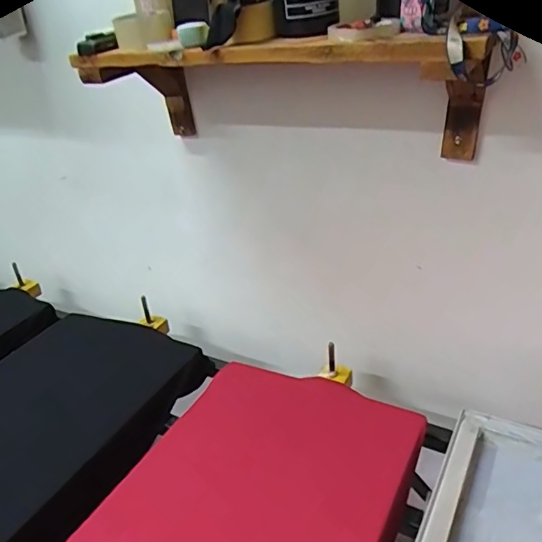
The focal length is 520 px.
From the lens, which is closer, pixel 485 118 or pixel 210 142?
pixel 485 118

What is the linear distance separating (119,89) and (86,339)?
573 mm

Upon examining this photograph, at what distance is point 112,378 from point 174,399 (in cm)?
30.2

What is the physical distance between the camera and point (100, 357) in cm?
125.1

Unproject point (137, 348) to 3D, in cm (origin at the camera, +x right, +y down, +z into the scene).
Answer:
(-33.3, 19.2, 129.7)

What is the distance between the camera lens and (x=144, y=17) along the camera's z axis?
87.9 centimetres

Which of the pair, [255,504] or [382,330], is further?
[382,330]

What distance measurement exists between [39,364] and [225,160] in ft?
2.101

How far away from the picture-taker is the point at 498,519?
716 mm

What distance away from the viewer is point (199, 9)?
3.044 feet

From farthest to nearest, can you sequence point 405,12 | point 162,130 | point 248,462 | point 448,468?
point 162,130
point 248,462
point 448,468
point 405,12

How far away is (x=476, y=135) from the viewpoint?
0.831m

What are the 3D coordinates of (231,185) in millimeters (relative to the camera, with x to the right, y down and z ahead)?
(-101, -219, 1334)

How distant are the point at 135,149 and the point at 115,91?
0.539ft

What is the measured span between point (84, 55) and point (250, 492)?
2.573 feet

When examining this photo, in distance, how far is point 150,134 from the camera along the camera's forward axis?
3.648 feet

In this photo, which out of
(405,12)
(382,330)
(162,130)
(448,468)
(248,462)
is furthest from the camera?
(382,330)

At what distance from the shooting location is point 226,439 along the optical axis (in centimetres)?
92.4

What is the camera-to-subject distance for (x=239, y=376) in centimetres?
105.1

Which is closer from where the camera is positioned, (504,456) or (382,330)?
(504,456)

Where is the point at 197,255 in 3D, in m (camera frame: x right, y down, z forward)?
(-0.199, -0.042, 1.408)

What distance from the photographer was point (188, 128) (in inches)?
44.37

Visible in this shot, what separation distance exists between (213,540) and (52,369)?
2.049 feet
